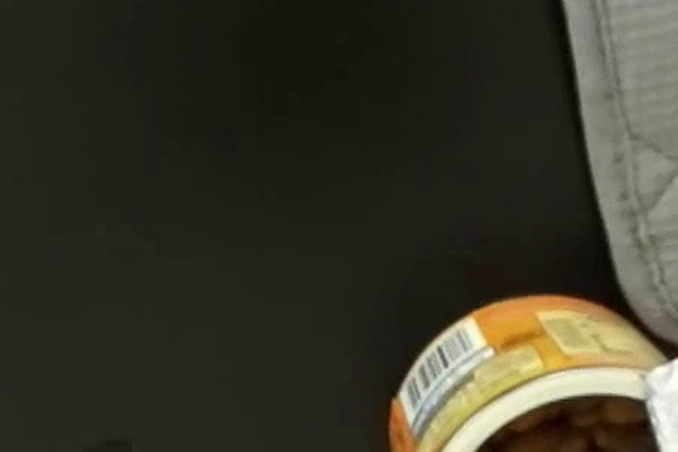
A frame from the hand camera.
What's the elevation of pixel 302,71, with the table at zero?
around 0.0cm
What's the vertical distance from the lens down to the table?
around 30.3cm
